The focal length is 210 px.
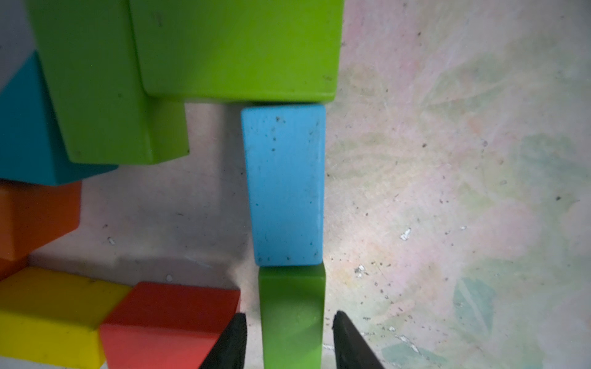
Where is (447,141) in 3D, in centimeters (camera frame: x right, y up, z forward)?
(7.3, 2.3, 9.7)

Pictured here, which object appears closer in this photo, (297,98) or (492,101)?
(297,98)

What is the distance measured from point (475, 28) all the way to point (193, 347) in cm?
18.1

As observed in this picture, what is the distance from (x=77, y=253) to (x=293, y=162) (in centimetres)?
13.1

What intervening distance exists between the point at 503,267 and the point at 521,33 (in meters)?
0.111

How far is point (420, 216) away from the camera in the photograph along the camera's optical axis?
0.109 metres

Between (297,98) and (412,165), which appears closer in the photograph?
(297,98)

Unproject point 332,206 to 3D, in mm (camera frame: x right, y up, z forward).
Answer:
(22, -6, 106)

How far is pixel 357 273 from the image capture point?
11.9 centimetres

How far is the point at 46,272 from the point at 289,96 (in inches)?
6.24

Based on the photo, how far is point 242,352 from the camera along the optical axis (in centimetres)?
8.5

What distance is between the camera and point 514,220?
11.0 cm

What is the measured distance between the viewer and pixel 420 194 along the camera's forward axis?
105 mm

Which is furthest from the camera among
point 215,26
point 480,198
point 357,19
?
point 480,198

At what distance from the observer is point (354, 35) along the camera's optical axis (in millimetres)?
83

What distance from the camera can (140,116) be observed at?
0.064 m

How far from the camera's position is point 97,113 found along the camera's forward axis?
0.207 feet
